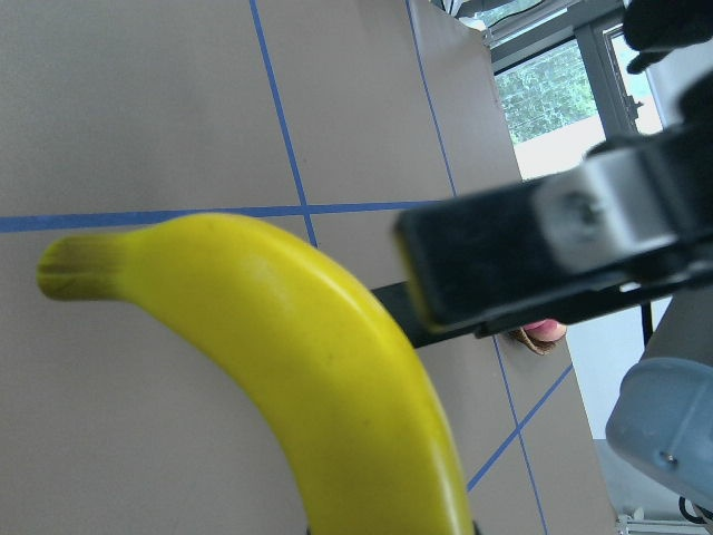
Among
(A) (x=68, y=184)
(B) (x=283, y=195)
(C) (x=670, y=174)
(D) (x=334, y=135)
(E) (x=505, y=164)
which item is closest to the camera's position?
(C) (x=670, y=174)

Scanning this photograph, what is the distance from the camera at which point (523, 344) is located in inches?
38.50

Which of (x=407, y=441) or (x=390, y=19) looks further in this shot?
(x=390, y=19)

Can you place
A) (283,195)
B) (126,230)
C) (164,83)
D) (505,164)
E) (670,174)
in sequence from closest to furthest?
1. (670,174)
2. (126,230)
3. (164,83)
4. (283,195)
5. (505,164)

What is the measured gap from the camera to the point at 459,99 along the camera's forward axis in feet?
3.26

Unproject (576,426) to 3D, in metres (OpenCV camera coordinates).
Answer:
(0.476, 0.338, 1.118)

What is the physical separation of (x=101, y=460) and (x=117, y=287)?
26.8 cm

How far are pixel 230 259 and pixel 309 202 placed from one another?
457mm

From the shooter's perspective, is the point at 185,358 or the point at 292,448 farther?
the point at 185,358

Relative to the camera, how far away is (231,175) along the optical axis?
48.5 cm

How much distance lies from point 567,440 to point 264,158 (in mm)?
874

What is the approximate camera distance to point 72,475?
1.062 feet

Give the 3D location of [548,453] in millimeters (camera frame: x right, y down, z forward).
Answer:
(356, 340, 959)

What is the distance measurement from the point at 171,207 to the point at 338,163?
0.832 feet

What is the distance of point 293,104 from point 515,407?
622 millimetres

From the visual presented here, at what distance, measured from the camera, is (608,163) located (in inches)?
3.96

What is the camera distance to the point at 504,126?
3.855ft

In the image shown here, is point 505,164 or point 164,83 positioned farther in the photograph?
point 505,164

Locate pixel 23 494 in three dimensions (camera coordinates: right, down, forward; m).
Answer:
(-0.194, 0.131, 0.300)

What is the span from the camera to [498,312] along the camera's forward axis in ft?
0.33

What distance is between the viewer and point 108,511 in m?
0.34

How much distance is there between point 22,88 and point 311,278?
0.34 metres

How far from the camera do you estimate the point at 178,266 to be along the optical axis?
11.9 cm
